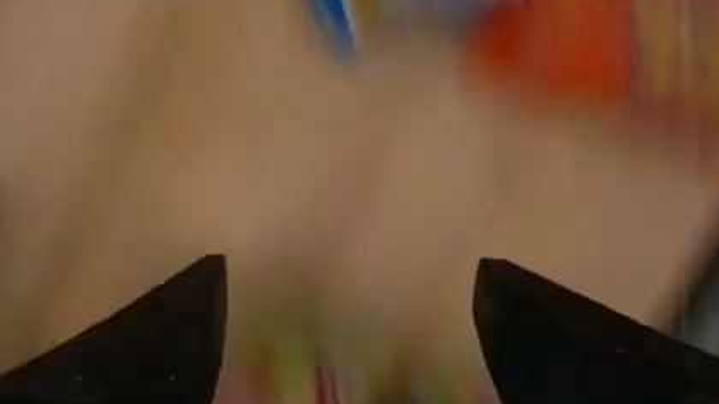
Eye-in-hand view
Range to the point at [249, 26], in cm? In this image, the depth of the point at [249, 26] is roughly 26.3cm.
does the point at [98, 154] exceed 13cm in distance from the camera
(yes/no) Yes.
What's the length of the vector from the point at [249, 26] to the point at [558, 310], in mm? The direct distance between the point at [249, 26] and the point at [558, 310] works out to 222mm.
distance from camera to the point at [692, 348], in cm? Along the camera's viewing axis, the point at [692, 348] is 7.1cm out.
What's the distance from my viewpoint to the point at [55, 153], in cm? The distance between the lens and the point at [55, 153] is 25.4cm.
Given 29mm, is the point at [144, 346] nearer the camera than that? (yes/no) No.
